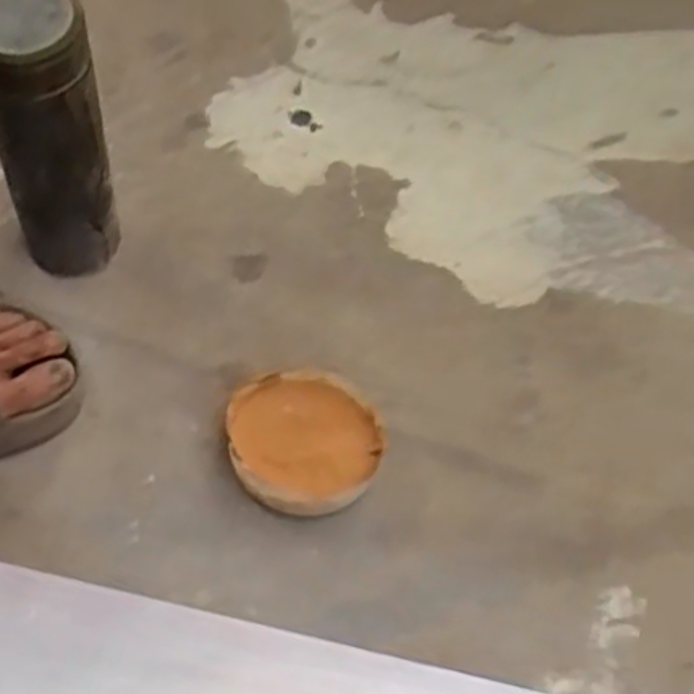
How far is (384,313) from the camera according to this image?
0.664 m

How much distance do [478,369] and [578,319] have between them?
85 mm

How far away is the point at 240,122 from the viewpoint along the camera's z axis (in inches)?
29.29

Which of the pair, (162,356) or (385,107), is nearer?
(162,356)

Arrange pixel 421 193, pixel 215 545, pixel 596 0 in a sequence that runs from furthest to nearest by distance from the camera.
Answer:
pixel 596 0 > pixel 421 193 > pixel 215 545

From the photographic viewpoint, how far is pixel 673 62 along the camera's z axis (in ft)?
2.546

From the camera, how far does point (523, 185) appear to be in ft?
2.399

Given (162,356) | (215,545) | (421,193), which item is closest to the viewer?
(215,545)

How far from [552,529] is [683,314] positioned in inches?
7.64

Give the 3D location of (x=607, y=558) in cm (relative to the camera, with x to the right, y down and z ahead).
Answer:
(15.7, 12.9, 59.3)

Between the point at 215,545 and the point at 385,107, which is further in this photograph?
the point at 385,107

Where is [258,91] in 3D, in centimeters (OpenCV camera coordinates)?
(-7.5, -21.5, 76.5)

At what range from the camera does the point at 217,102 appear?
2.481 ft

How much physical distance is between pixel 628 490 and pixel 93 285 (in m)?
0.389

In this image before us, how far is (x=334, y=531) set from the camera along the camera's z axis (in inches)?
23.08

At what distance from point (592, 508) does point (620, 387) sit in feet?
0.300

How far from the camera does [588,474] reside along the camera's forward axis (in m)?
0.616

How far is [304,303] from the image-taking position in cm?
66.1

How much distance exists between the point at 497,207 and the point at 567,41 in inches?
7.43

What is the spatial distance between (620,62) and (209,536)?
511 mm

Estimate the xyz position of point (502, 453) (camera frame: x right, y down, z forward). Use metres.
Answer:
(0.099, 0.069, 0.621)

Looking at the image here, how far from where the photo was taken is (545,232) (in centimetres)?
71.0

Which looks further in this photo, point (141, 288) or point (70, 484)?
point (141, 288)
